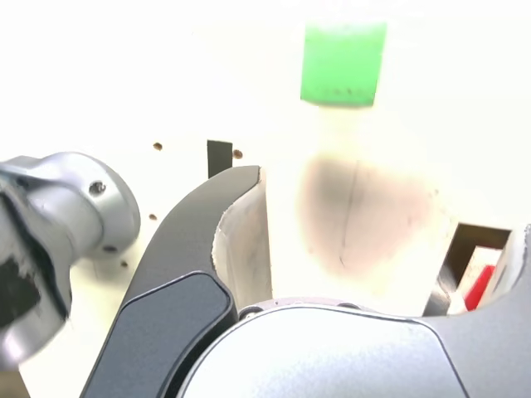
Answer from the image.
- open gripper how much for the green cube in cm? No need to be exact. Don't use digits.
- Four centimetres
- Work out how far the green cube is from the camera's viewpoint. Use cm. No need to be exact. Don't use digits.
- Seventeen centimetres
